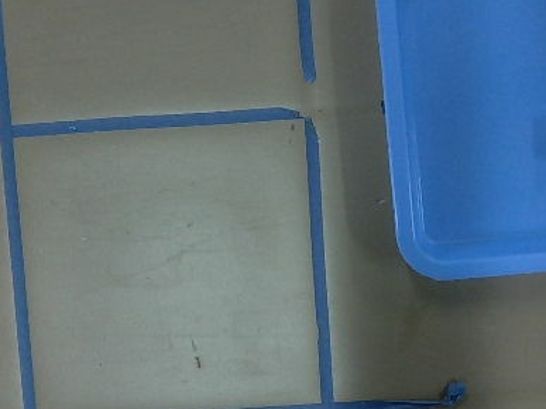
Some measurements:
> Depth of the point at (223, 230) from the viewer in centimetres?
52.9 centimetres.
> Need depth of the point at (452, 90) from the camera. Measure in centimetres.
50.1 centimetres.
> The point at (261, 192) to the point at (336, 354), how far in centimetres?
14.4 centimetres.
